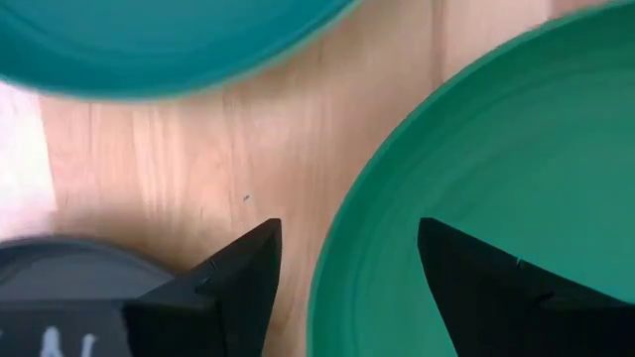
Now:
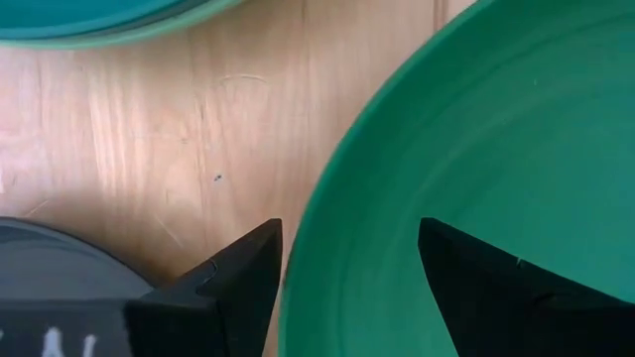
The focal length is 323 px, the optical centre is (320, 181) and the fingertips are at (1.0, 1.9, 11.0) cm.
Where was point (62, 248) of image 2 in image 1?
[110, 259]
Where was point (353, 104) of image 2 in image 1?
[363, 134]
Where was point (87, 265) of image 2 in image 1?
[133, 273]
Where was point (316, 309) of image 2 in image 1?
[333, 309]
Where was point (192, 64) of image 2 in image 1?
[225, 103]
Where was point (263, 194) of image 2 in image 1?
[286, 210]
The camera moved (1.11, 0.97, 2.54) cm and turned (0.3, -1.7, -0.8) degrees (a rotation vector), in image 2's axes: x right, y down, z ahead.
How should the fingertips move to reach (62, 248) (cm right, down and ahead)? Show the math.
Same point in image 1: (110, 259)
Lens distortion: small
Corrected for the turn = (110, 259) rotated by (-0.3, 1.7, 0.8) degrees = (122, 257)
Parallax in x = 122 - 62 = 60 px
Pixels from centre = 122 - 320 = -198 px
Depth = (focal length * move right - pixels from centre * move ahead) / parallax = (323 * 1.11 - (-198) * 2.54) / 60 = (358.53 - (-502.92)) / 60 = 861.45 / 60 = 14.4 cm
Right of the camera ≈ -11.7 cm
Down from the camera ≈ 3.0 cm
From the fingertips = (right, down, depth) - fingertips = (-11.7, 3.0, 14.4) - (1.0, 1.9, 11.0) = (-12.7, 1.1, 3.4) cm
Would closing now pinch that exact spot? no
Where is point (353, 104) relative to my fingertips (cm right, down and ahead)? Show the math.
Same point in image 1: (363, 134)
Lens distortion: small
Corrected for the turn = (363, 134) rotated by (-0.3, 1.7, 0.8) degrees = (373, 136)
Parallax in y = 136 - 104 = 32 px
Pixels from centre = 136 - 181 = -45 px
Depth = (focal length * move down - pixels from centre * move ahead) / parallax = (323 * 0.97 - (-45) * 2.54) / 32 = (313.31 - (-114.3)) / 32 = 427.61 / 32 = 13.4 cm
Right of the camera = (x - centre x) * depth / focal length = (353 - 320) * 13.4 / 323 = 1.4 cm
Down from the camera = (y - centre y) * depth / focal length = (104 - 181) * 13.4 / 323 = -3.2 cm
From the fingertips = (right, down, depth) - fingertips = (1.4, -3.2, 13.4) - (1.0, 1.9, 11.0) = (0.4, -5.1, 2.4) cm
Would closing now pinch that exact spot? no
